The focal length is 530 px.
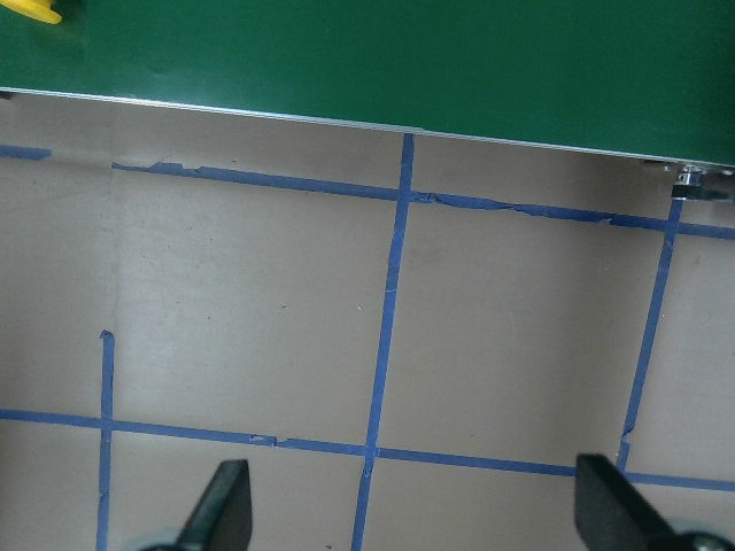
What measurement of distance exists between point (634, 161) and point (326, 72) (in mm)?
274

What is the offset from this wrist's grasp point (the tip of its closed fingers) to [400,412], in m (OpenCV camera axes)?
(0.016, 0.070, 0.337)

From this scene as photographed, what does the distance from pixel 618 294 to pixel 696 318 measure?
7.7 cm

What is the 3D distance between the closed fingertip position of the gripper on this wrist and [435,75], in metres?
0.296

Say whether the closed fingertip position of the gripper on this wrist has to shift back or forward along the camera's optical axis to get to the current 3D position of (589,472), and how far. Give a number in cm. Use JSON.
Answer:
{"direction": "back", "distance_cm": 2.5}

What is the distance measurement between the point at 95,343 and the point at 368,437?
0.263 meters

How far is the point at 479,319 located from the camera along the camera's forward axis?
18.99 inches

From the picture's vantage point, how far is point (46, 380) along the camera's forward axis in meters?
0.488

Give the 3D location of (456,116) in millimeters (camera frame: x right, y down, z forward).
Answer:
(62, -113, 380)

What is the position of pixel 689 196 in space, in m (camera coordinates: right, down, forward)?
(0.254, -0.063, 0.422)

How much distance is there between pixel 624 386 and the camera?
0.495 m

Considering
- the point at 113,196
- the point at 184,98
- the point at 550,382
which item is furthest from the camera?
the point at 550,382

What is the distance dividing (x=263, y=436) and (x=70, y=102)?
0.337 meters

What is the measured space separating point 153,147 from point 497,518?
46.6 cm

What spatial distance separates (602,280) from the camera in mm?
477

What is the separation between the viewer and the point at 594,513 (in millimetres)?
133

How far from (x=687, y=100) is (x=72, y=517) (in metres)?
0.641

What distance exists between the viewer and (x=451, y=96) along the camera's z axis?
37.9cm

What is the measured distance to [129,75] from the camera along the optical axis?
0.374 m

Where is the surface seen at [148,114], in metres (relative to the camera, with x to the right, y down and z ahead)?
(-0.185, -0.135, 0.448)

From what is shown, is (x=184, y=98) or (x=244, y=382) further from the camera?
(x=244, y=382)

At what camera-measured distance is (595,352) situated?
48.9 centimetres

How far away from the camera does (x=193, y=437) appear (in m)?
0.500

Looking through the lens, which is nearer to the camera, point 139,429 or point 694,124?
point 694,124

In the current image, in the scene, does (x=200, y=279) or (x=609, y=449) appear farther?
(x=609, y=449)

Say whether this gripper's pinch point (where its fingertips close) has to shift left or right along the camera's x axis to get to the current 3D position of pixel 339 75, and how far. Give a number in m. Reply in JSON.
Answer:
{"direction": "left", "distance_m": 0.033}

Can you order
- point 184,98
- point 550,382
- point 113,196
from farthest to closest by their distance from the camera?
point 550,382, point 113,196, point 184,98
